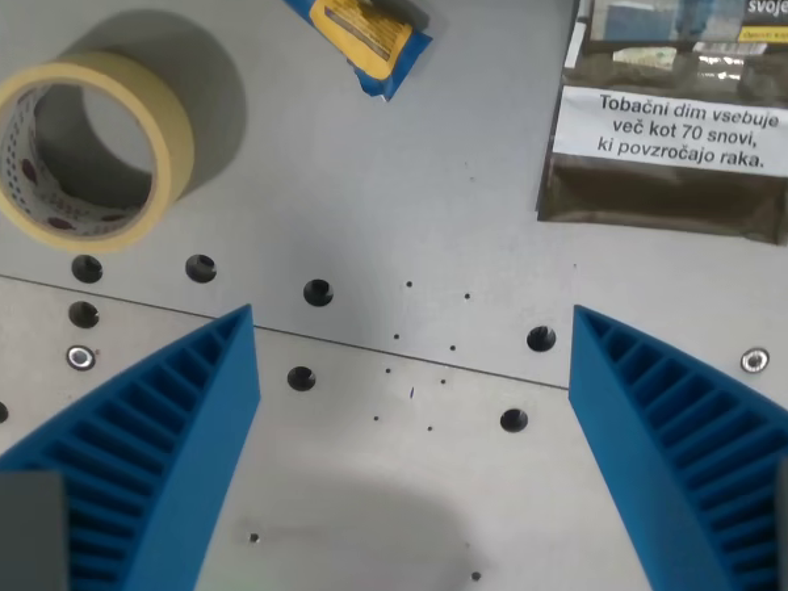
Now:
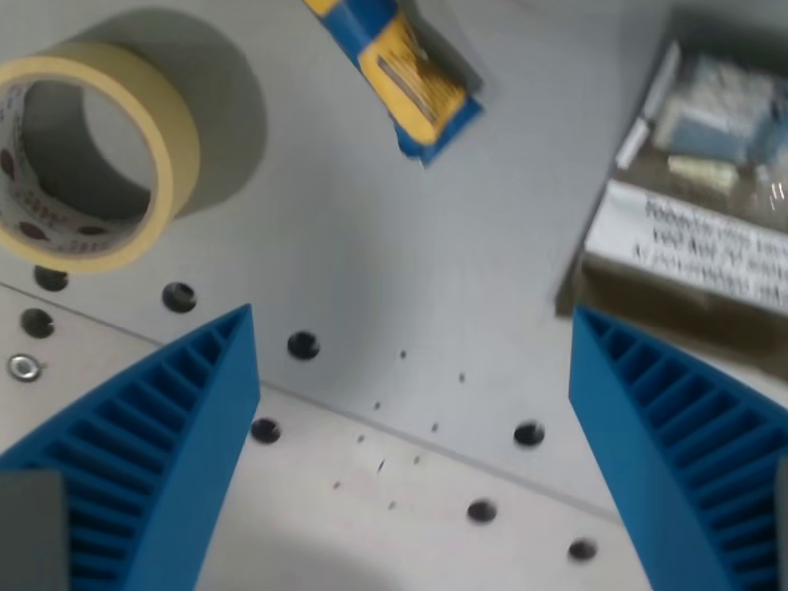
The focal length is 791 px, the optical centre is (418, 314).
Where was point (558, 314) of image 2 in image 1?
[541, 218]
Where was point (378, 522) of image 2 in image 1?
[420, 447]
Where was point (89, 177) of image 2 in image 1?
[103, 173]
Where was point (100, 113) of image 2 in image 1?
[100, 113]
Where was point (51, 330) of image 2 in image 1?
[97, 319]
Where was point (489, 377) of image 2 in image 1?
[492, 291]
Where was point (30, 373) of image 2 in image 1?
[87, 362]
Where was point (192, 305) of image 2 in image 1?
[213, 275]
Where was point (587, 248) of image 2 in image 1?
[556, 150]
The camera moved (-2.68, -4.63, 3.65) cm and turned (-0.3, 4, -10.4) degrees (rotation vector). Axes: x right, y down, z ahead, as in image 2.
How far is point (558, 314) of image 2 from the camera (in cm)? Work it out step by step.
Match in image 1: (541, 218)
Lens distortion: small
With the camera's turn undone = (541, 218) rotated by (0.3, -4, 10.4) degrees = (501, 233)
Shift in y = 233 - 314 = -81 px
Pixels from centre = 233 - 314 = -81 px
Depth = (focal length * move down - pixels from centre * move ahead) / shift = (791 * (-4.63) - (-81) * 3.65) / (-81) = (-3662.33 - (-295.65)) / (-81) = -3366.68 / (-81) = 41.6 cm
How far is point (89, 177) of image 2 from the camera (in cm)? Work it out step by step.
Match in image 1: (103, 173)
Lens distortion: small
With the camera's turn undone = (103, 173) rotated by (0.3, -4, 10.4) degrees = (69, 103)
Shift in y = 103 - 177 = -74 px
Pixels from centre = 103 - 314 = -211 px
Depth = (focal length * move down - pixels from centre * move ahead) / shift = (791 * (-4.63) - (-211) * 3.65) / (-74) = (-3662.33 - (-770.15)) / (-74) = -2892.18 / (-74) = 39.1 cm
